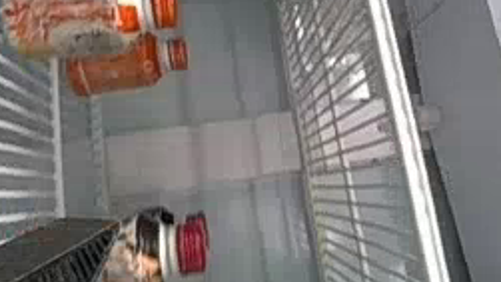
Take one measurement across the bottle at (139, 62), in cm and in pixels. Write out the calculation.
Physical span ≈ 12.8 cm
Edges: (72, 86), (185, 46)
Span in pixels = sqrt((185 - 72)^2 + (86 - 46)^2) = 120 px
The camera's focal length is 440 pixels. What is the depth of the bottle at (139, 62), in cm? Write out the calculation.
Distance from the camera = focal length * physical span / span in pixels = 440 * 12.8 / 120 = 46.9 cm
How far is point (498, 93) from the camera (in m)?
0.49
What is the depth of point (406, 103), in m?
0.30
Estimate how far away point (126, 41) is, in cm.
35.0
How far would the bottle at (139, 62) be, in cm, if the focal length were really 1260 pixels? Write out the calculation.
Distance from the camera = focal length * physical span / span in pixels = 1260 * 12.8 / 120 = 134.4 cm
